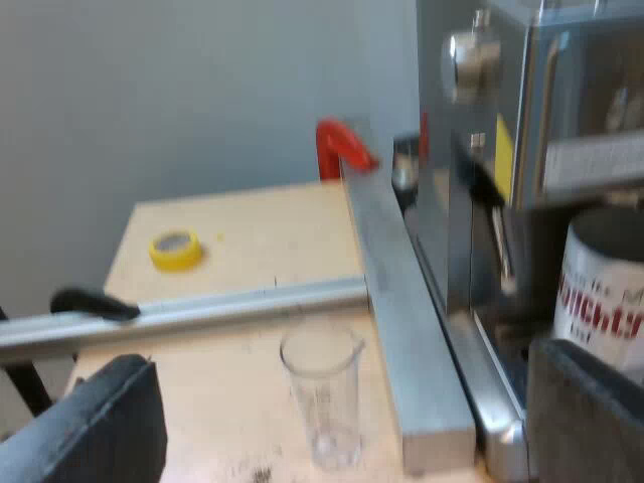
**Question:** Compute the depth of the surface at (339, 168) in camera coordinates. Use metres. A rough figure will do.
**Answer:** 0.82 metres

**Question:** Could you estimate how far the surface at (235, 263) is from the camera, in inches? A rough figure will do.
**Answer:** 27 inches

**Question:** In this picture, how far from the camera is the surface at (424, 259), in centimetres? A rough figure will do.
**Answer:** 57 centimetres

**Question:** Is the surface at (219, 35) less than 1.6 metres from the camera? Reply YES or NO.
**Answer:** YES

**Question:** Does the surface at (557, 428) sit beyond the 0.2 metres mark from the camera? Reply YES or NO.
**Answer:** NO

